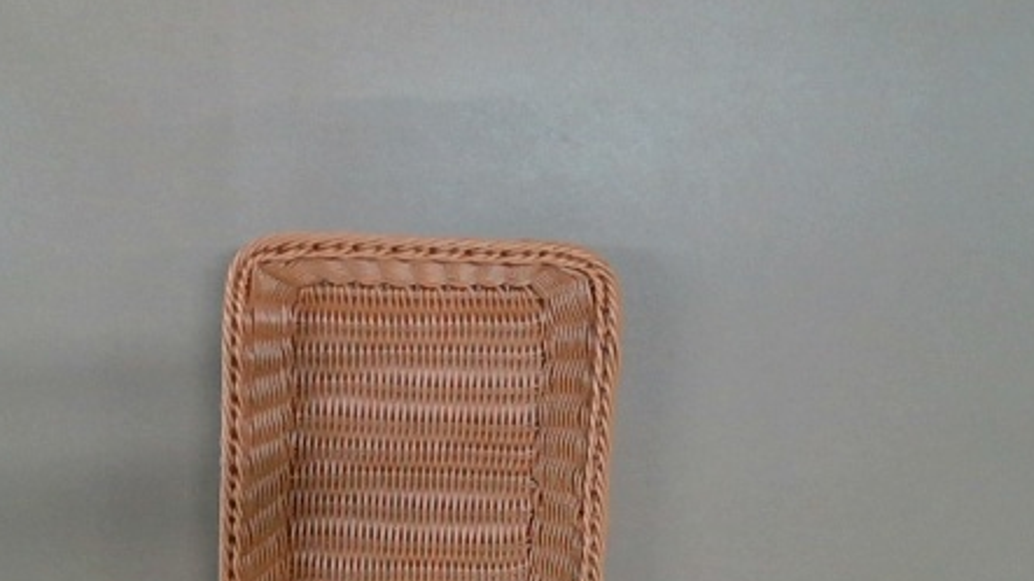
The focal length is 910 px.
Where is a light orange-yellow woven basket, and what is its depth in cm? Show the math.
Pixel: (418, 383)
Endpoints: (223, 494), (606, 502)
Size in the image = √((606 - 223)² + (502 - 494)²) = 383 px
True size ≈ 24.1 cm
Depth = focal length × true size / size in the image = 910 × 24.1 / 383 = 57.3 cm
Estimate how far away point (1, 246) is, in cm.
60.8
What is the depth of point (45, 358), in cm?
61.7
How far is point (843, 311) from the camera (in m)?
0.618
